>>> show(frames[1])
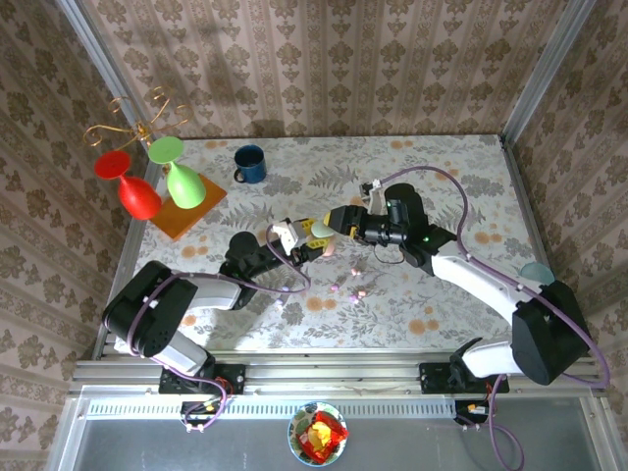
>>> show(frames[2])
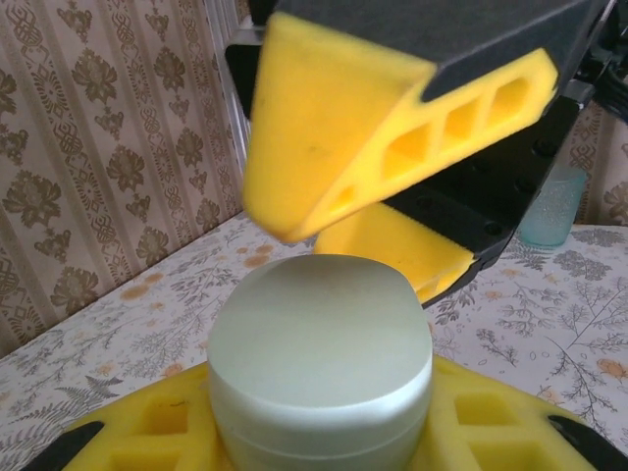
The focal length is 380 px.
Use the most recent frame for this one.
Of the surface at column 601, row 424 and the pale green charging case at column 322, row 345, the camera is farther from the surface at column 601, row 424.
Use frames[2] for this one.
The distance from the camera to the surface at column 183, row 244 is seventy-one centimetres.
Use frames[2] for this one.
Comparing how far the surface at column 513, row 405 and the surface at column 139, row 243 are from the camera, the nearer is the surface at column 513, row 405.
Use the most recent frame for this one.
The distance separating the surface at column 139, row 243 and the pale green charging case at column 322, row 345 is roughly sixty-four centimetres.
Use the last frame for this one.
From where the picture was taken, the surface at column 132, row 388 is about thirty-seven centimetres away.
